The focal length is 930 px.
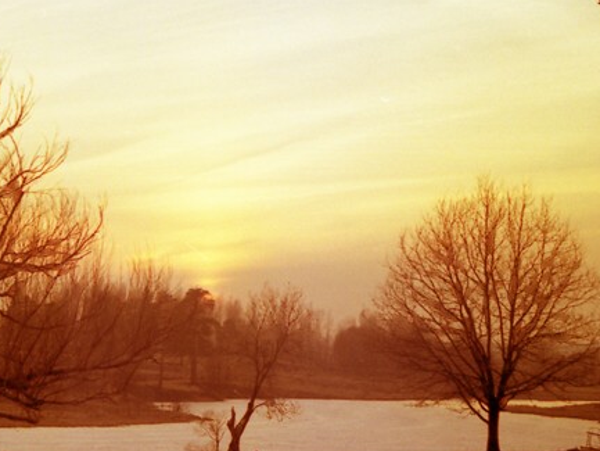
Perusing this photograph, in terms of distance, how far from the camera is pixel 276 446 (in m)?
44.2

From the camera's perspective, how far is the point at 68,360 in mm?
16911

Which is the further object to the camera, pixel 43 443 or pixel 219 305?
pixel 219 305

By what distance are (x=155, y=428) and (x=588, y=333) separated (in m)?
30.3

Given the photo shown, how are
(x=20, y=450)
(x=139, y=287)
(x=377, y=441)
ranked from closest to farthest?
1. (x=139, y=287)
2. (x=20, y=450)
3. (x=377, y=441)

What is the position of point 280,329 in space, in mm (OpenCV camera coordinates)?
(-771, 4084, 36659)

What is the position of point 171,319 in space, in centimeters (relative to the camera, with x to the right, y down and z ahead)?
(-231, 169, 1661)

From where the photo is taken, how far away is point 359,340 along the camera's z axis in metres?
75.3

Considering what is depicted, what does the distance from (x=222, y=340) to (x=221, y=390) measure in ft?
33.5

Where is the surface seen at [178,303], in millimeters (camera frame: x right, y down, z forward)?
(-2553, 1625, 19409)

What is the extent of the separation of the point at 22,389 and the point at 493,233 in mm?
16572

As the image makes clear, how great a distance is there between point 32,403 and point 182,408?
44.3 m

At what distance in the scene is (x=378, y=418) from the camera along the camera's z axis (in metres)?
63.9

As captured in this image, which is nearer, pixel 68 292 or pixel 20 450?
pixel 68 292

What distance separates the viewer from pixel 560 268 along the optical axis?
2812 centimetres

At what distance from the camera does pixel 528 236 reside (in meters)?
28.2

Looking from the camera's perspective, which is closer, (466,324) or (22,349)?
(22,349)

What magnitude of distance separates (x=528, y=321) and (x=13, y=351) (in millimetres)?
17003

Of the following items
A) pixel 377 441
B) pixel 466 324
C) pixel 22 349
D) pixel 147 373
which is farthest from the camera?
pixel 147 373

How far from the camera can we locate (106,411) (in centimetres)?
5599

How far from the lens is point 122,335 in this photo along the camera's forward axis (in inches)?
749

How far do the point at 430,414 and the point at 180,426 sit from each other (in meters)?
23.4

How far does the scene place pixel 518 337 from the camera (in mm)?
27819
